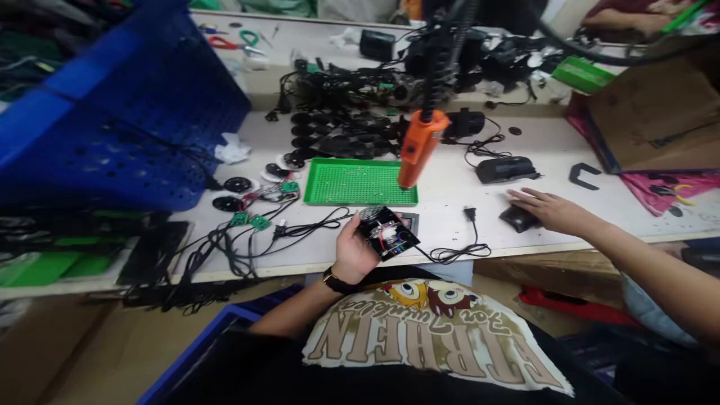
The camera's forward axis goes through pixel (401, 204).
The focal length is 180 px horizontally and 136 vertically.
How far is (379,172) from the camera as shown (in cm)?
45.0

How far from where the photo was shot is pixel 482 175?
470mm

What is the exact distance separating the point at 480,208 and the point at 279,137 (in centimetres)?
57.3

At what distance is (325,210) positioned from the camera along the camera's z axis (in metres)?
0.480

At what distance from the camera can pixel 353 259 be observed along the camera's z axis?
283 mm

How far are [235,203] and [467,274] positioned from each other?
57.6cm

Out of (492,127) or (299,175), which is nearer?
(299,175)

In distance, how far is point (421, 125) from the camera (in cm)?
15.6

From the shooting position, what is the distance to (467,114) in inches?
17.22

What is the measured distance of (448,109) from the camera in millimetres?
583

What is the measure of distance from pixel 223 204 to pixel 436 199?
448mm

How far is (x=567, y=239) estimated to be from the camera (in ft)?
1.436

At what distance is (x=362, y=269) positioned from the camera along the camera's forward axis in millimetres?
287

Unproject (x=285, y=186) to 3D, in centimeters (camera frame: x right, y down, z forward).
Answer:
(-26.3, -5.5, 40.9)

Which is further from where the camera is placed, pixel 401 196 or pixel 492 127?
pixel 492 127

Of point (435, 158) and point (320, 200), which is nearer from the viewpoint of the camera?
point (320, 200)

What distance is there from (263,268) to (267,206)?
16.5 cm

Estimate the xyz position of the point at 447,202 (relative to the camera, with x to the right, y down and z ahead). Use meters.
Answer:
(0.113, -0.005, 0.447)

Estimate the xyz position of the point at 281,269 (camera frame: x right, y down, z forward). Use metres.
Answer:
(-0.233, 0.168, 0.351)

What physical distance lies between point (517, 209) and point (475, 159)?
0.210m

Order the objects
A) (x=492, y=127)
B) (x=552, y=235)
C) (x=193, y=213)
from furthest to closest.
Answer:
(x=492, y=127) → (x=552, y=235) → (x=193, y=213)

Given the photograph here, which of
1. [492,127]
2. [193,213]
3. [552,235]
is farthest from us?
[492,127]

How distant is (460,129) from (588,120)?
1.554 feet
